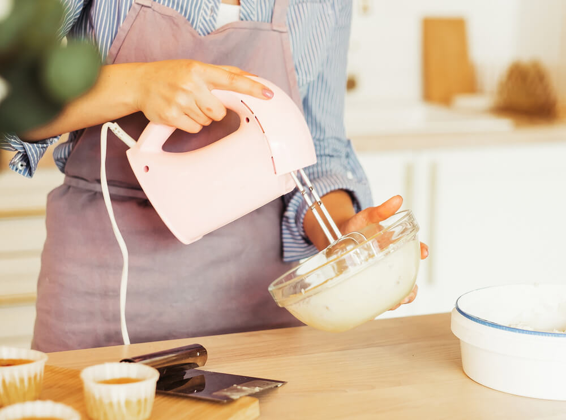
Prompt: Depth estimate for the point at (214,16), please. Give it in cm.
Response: 130.7 cm

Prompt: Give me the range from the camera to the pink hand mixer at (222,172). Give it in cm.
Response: 110.0 cm

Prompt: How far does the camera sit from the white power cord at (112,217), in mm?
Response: 1198 mm

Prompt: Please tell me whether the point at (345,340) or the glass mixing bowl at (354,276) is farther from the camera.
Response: The point at (345,340)

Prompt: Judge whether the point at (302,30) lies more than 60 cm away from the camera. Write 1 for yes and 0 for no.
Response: 1

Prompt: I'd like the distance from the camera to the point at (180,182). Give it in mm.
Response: 1123 mm

